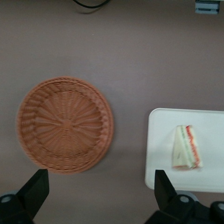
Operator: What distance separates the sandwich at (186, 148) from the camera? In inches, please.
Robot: roughly 21.7 in
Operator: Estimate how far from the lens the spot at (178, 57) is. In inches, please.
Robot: roughly 23.0 in
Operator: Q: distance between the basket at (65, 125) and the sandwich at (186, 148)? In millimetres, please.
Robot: roughly 387 mm
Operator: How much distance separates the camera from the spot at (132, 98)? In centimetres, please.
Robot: roughly 58.9 cm
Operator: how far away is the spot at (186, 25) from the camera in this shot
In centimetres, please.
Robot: roughly 58.3 cm
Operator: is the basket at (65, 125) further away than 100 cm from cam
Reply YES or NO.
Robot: NO
